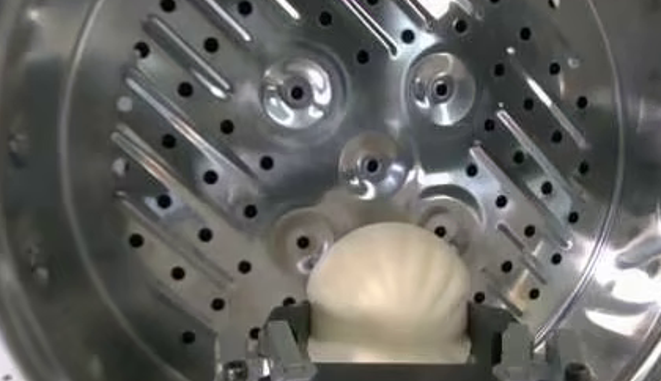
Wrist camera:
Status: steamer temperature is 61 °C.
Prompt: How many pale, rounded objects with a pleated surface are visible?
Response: One.

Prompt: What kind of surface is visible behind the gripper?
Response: It is a shiny, round metal surface with small holes and raised ridges.

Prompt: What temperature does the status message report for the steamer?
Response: The status message reports a steamer temperature of 61 °C.

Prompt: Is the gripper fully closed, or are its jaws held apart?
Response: Its jaws are held apart.

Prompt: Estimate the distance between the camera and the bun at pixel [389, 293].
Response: around 22.9 cm

